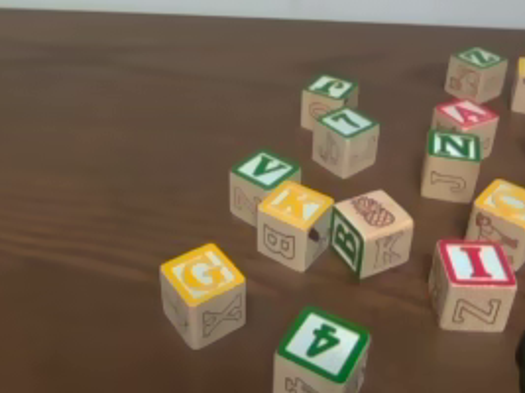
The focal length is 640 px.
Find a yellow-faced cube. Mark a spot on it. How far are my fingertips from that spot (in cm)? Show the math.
Where the fingertips would meet: pixel (199, 344), depth ≈ 9.5 cm
Yellow-faced cube: pixel (203, 281), depth ≈ 28.8 cm
Forward = object depth − fingertip depth = 28.8 − 9.5 = 19.3 cm
Right of the fingertips ≈ 0.0 cm
Down from the fingertips ≈ 4.0 cm
Total distance = √(forward² + right² + down²) = √(19.3² + 0.0² + 4.0²) = 19.7 cm
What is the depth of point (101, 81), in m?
0.523
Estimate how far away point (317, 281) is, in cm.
32.6
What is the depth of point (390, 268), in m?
0.330
